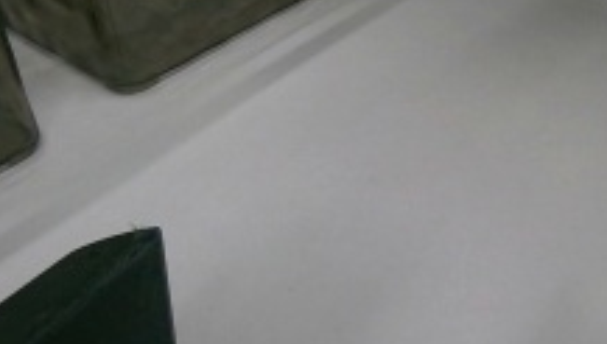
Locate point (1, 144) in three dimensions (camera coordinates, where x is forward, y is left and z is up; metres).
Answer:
(0.204, 0.090, 0.008)

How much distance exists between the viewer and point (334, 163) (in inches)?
8.32

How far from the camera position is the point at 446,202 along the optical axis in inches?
7.82

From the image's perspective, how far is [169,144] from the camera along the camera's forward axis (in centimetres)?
21.8

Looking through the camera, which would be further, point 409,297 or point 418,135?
point 418,135

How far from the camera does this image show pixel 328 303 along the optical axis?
170mm

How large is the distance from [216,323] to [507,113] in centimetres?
14.0

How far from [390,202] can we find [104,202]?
0.09 meters

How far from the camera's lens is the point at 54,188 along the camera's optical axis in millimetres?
202

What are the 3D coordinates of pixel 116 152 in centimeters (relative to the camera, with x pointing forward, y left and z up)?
(21.5, 6.0, 0.6)

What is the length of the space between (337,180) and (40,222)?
3.50 inches

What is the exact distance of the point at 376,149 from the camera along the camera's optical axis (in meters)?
0.22

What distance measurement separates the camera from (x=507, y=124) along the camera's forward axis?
9.03 inches

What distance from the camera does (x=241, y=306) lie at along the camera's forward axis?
17.0 cm

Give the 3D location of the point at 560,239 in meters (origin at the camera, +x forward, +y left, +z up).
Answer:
(0.187, -0.084, -0.022)

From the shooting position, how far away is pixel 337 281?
0.18 meters

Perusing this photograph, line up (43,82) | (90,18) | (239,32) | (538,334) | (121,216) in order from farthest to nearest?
(239,32) → (43,82) → (90,18) → (121,216) → (538,334)

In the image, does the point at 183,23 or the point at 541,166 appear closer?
the point at 541,166

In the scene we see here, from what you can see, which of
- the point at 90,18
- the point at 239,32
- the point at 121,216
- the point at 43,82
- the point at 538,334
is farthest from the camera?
the point at 239,32

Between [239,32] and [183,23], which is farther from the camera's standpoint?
[239,32]

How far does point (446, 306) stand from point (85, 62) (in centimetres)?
15.8

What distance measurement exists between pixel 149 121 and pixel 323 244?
81mm
